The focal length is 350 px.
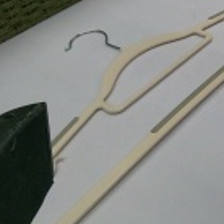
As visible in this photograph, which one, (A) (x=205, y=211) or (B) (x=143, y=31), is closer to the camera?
(A) (x=205, y=211)

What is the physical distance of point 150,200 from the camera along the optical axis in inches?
10.10

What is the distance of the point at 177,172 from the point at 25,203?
0.196 meters

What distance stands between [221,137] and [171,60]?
121mm

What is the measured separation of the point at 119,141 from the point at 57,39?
0.206 m

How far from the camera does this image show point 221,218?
0.232m

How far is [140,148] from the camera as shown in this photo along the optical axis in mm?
291

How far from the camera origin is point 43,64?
16.70 inches

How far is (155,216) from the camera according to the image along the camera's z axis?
24.7cm

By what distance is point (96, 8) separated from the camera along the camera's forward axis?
1.639ft

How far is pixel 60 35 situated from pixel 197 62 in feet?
0.631

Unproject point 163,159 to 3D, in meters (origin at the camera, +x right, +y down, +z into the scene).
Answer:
(0.041, 0.038, 0.280)

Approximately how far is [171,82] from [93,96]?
7.9 cm

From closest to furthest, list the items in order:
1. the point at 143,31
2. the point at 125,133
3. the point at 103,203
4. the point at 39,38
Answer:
the point at 103,203 → the point at 125,133 → the point at 143,31 → the point at 39,38

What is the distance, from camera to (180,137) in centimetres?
29.3

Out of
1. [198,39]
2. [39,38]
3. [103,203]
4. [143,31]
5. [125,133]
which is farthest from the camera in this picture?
[39,38]

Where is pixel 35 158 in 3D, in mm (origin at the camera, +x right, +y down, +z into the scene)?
(-18, 11, 91)

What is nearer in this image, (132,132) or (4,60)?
(132,132)

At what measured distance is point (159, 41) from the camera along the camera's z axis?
400 millimetres

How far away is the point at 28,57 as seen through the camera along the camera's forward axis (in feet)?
1.446

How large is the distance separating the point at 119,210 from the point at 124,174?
1.17 inches

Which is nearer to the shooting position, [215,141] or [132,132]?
[215,141]

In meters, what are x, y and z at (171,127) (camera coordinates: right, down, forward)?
(0.051, 0.013, 0.299)
